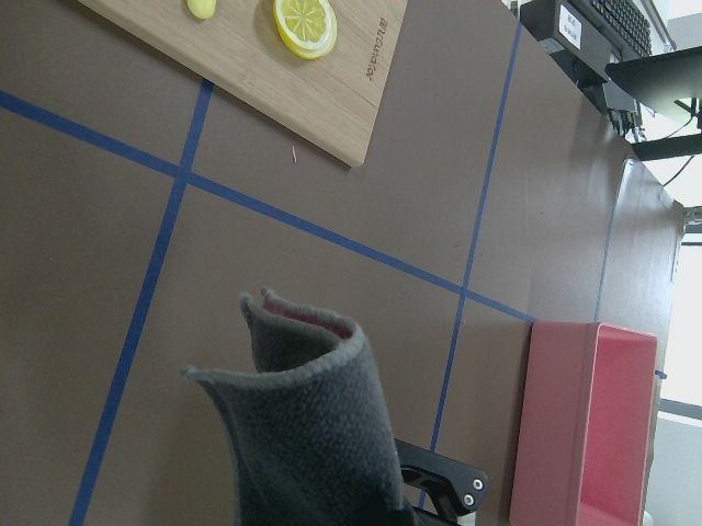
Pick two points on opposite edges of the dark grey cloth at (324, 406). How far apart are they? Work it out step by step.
Actual size ≈ 5.8 cm
Endpoints: (227, 430), (381, 393)
Size in the image = √((381 - 227)² + (430 - 393)²) = 158 px
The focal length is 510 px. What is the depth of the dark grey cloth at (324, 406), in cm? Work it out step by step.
Distance from the camera = focal length × actual size / size in the image = 510 × 5.8 / 158 = 18.7 cm
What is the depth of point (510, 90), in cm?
71.6
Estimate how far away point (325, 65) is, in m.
0.48
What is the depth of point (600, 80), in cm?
100.5
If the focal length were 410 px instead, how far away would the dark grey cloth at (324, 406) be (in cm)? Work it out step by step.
Distance from the camera = focal length × actual size / size in the image = 410 × 5.8 / 158 = 15.1 cm
